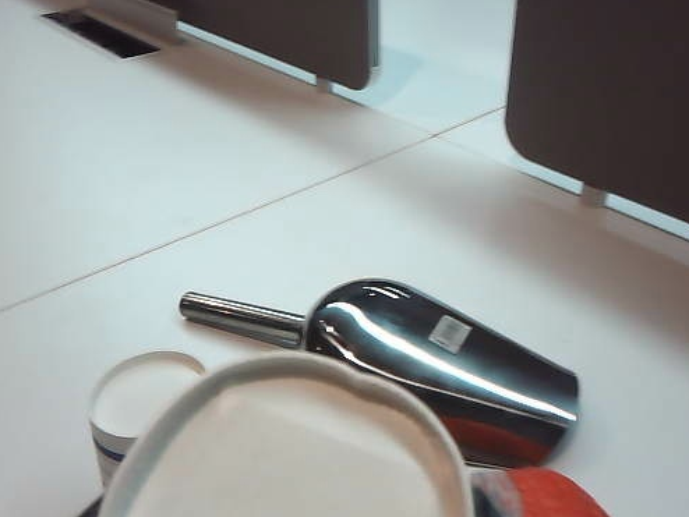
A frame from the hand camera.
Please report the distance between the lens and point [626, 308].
About 46.0 centimeters
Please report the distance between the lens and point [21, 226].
About 58.3 centimeters
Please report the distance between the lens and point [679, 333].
About 43.6 centimeters
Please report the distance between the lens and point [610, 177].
About 55.0 centimeters
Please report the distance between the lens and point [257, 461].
About 9.0 centimeters
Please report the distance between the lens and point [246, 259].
About 52.7 centimeters
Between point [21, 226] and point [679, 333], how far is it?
About 55.0 centimeters
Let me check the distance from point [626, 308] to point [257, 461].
About 42.9 centimeters
